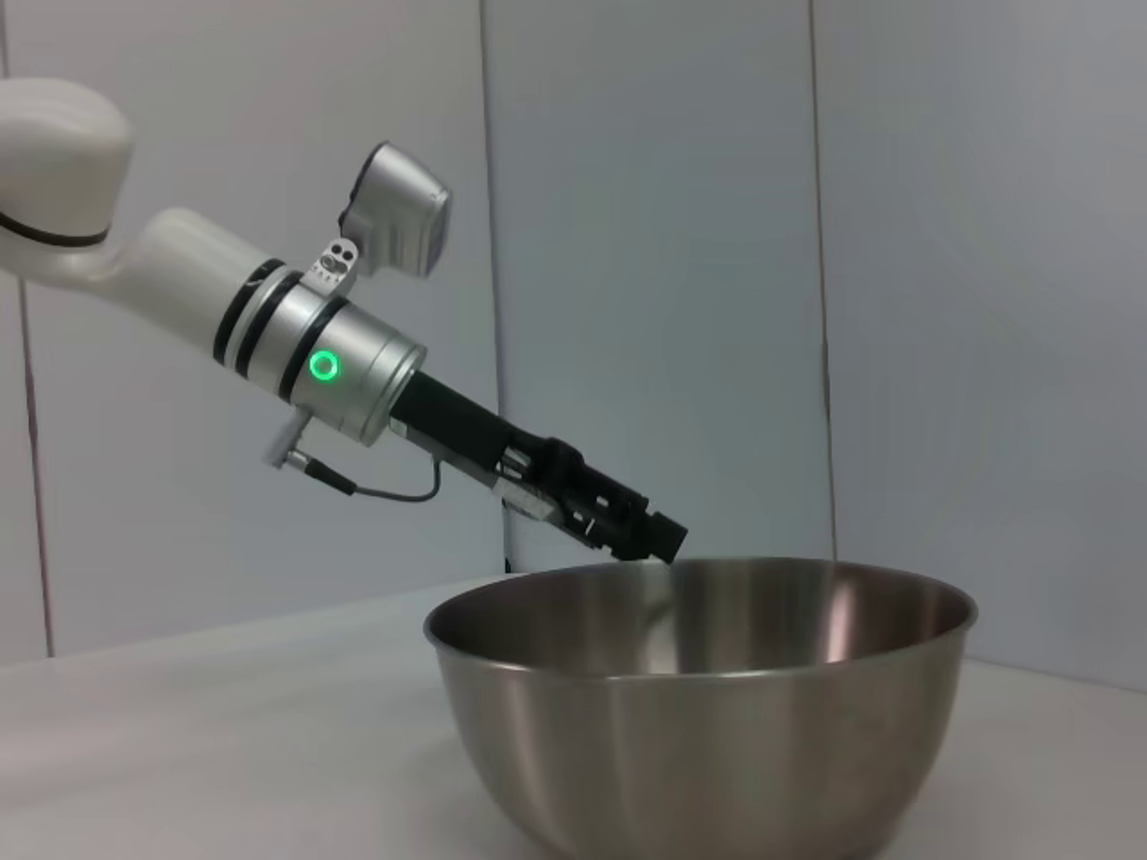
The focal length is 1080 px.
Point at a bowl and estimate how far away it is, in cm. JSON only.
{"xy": [726, 708], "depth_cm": 34.6}
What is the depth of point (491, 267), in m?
1.09
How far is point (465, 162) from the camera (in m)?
1.07
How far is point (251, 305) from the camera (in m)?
0.54
